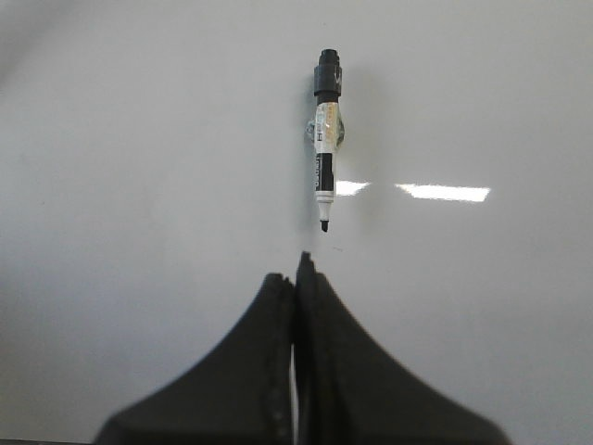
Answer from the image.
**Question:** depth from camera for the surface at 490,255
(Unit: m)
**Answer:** 0.358

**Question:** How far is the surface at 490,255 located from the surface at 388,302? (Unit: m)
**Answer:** 0.088

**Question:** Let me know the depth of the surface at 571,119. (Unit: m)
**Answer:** 0.364

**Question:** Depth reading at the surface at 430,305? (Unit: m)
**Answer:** 0.356

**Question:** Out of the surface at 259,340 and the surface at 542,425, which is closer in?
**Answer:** surface at 259,340

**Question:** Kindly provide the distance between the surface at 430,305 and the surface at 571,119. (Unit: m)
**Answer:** 0.186

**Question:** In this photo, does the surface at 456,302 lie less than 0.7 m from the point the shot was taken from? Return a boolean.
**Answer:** True

